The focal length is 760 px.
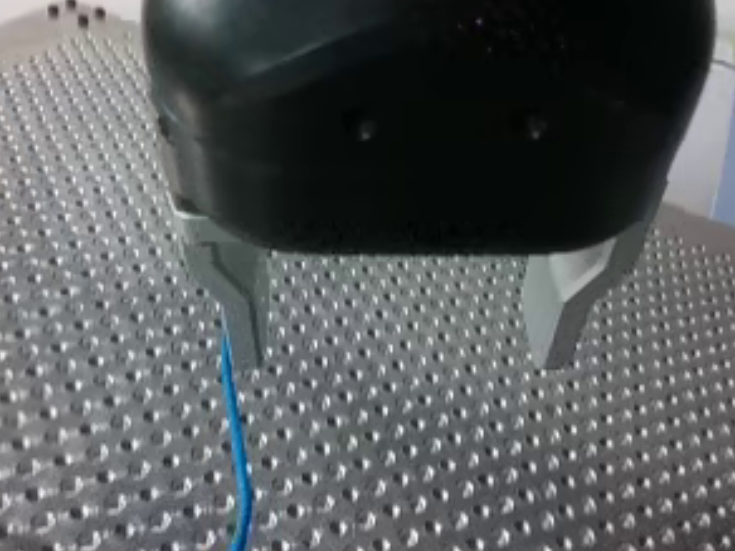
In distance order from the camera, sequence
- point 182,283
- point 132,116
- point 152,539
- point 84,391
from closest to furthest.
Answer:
point 152,539
point 84,391
point 182,283
point 132,116

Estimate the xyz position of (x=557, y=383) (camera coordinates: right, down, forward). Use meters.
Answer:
(0.112, 0.064, 0.455)

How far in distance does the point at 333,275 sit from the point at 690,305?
0.898 ft

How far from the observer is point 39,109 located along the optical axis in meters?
0.561

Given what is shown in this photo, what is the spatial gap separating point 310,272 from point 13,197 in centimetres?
18.8

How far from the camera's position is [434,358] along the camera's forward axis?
0.445 m

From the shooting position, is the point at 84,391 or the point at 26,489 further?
the point at 84,391

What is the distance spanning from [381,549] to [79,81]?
0.458m

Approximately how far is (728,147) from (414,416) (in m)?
0.744

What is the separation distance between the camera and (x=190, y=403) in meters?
0.368

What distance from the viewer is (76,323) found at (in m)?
0.393

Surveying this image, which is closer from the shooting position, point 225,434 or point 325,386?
point 225,434

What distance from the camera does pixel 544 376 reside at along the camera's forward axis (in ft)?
1.500

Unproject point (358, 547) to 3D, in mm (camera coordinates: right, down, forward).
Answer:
(-4, 117, 326)

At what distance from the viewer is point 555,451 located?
40.7 cm

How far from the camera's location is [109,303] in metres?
0.411

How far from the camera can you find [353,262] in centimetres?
50.3
